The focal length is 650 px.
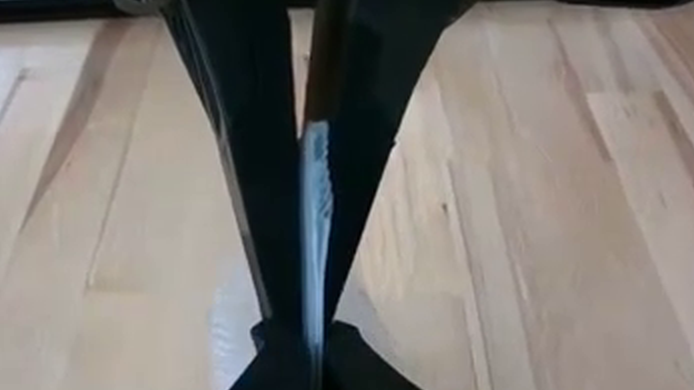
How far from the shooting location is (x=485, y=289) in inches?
12.49

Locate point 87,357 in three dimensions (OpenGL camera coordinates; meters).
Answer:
(-0.121, -0.075, -0.283)

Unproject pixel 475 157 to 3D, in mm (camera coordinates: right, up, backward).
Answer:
(70, 20, -380)

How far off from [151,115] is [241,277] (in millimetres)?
144

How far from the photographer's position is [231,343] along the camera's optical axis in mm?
291

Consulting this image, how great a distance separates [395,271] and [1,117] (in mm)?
274

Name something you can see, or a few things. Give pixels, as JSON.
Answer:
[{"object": "clear wrapper", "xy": [313, 195]}]

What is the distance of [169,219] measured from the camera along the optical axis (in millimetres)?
342

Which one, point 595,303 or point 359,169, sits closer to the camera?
point 359,169

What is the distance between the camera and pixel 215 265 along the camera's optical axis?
323mm

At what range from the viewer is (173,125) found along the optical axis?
396mm

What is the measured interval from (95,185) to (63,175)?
23 mm

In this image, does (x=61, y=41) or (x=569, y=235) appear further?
(x=61, y=41)

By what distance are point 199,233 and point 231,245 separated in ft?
0.065

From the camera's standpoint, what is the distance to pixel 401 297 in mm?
313

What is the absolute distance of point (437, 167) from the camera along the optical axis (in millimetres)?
374

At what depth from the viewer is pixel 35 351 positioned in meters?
0.284

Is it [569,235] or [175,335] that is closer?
[175,335]
